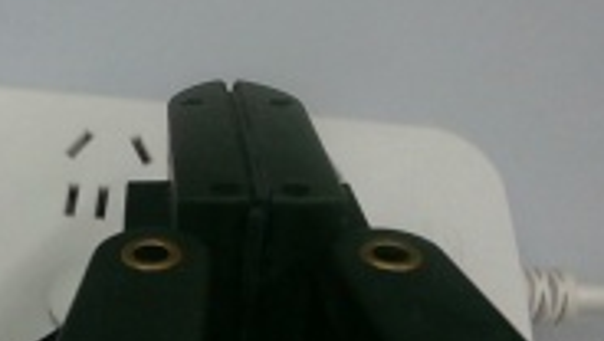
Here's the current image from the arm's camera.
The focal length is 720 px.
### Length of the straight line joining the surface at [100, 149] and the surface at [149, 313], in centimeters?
9.3 centimeters

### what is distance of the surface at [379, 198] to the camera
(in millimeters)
160 millimeters

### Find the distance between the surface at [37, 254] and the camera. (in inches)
5.4 inches

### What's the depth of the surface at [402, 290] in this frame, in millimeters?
74 millimeters

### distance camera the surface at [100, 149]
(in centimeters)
15.3 centimeters

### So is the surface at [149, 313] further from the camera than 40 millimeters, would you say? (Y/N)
Y

